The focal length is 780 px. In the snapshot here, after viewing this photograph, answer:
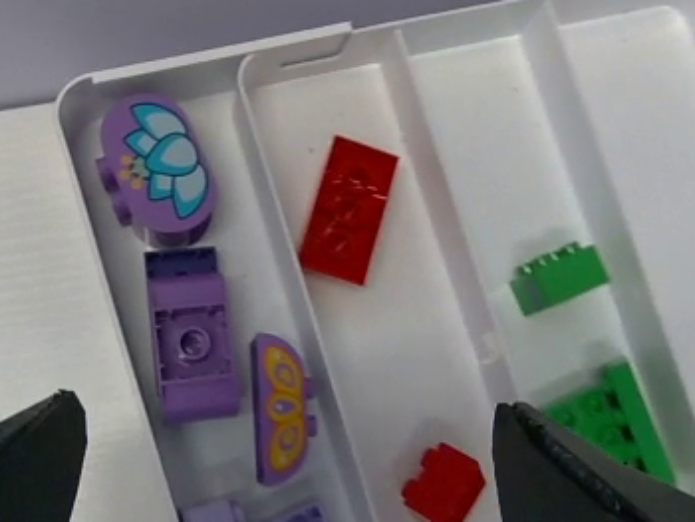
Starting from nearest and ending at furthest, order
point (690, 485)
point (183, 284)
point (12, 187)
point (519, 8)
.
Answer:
point (183, 284) → point (12, 187) → point (690, 485) → point (519, 8)

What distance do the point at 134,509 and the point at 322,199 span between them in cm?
16.0

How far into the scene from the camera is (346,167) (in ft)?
1.18

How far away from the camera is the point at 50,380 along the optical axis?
1.088 feet

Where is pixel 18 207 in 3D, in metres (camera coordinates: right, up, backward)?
(-0.148, 0.024, -0.346)

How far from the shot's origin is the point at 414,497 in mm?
323

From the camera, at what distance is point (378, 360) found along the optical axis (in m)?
0.36

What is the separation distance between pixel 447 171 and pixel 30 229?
19.0 cm

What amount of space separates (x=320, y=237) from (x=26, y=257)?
0.13 metres

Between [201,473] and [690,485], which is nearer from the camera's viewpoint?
[201,473]

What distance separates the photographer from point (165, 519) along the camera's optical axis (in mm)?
327

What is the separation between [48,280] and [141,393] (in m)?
0.07

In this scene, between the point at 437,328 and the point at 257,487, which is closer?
the point at 257,487

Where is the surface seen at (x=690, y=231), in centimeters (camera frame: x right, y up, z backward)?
(18.0, 1.5, -41.6)

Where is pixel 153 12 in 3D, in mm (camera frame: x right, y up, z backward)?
(-80, 102, -325)

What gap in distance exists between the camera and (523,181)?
0.40 meters

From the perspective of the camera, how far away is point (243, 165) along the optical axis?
14.58 inches

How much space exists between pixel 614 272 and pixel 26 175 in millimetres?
284

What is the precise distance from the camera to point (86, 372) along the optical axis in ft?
1.10

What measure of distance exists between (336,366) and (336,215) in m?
0.07

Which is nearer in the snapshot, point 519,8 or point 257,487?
point 257,487

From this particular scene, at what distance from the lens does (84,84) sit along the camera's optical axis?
12.89 inches

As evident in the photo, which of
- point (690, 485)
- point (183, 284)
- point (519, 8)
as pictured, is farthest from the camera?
point (519, 8)
